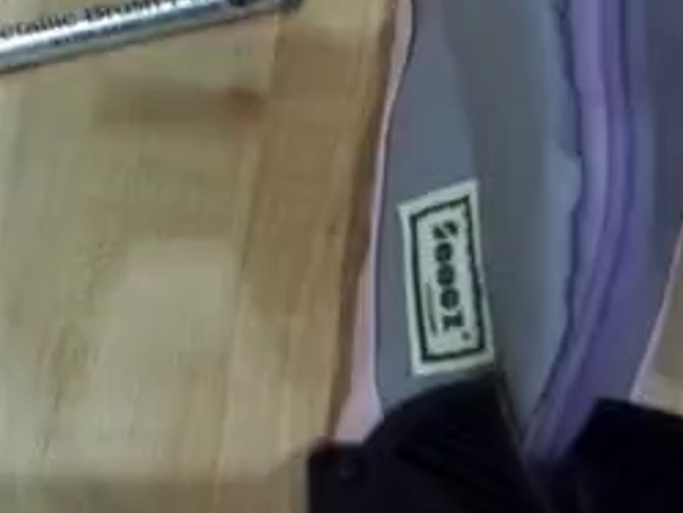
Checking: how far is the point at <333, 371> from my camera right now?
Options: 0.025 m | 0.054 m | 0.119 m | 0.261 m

0.261 m

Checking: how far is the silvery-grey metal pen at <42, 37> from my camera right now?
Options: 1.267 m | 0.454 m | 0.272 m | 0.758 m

0.272 m

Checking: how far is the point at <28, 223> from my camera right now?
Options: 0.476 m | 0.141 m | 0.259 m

0.259 m

